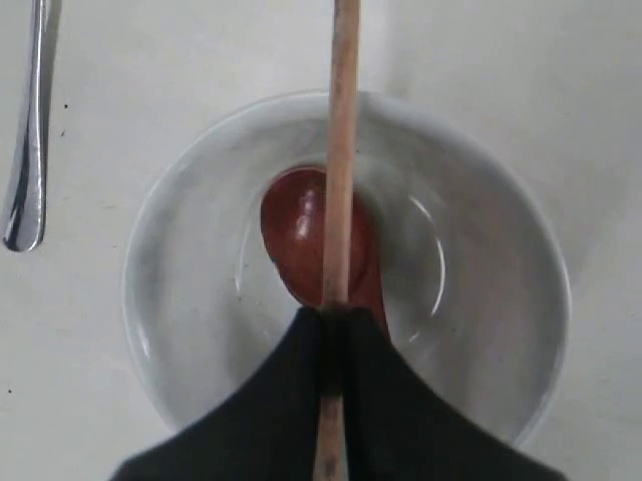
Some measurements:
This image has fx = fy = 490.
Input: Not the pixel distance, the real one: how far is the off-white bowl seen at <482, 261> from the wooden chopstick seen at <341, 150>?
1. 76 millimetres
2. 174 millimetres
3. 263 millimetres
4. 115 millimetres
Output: 1
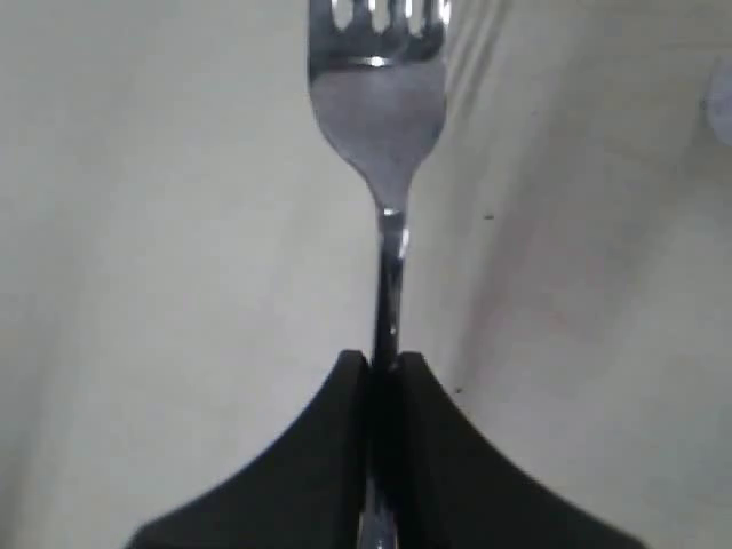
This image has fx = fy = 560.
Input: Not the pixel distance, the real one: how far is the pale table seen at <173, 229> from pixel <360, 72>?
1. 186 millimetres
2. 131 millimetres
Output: 2
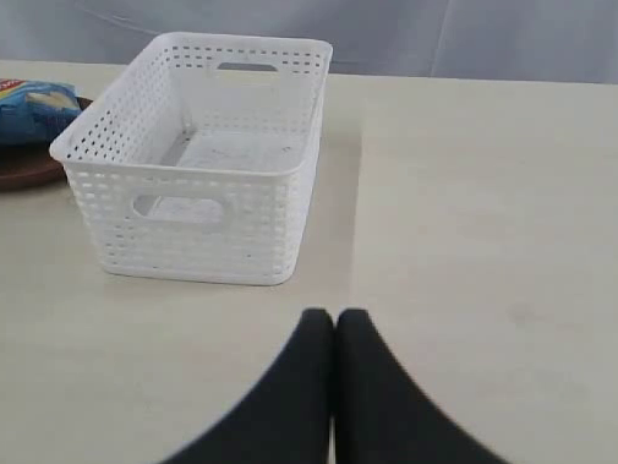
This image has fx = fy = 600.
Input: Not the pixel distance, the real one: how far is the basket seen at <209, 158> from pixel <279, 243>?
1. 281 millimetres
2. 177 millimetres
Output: 2
